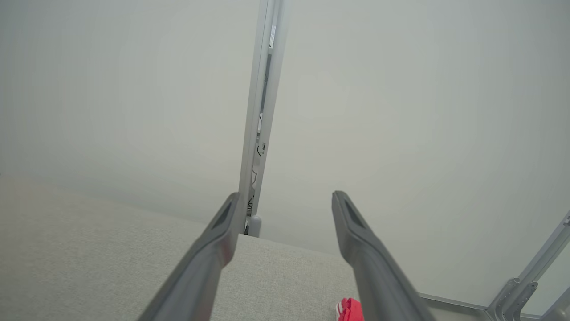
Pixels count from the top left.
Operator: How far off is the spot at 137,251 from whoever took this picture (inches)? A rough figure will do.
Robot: 14 in
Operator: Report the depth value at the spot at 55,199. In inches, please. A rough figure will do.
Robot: 18 in
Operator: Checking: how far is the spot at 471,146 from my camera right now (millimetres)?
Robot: 587 mm
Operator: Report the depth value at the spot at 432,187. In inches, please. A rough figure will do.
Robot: 25 in
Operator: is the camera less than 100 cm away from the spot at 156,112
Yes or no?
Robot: yes
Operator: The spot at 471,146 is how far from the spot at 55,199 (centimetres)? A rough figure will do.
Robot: 104 cm
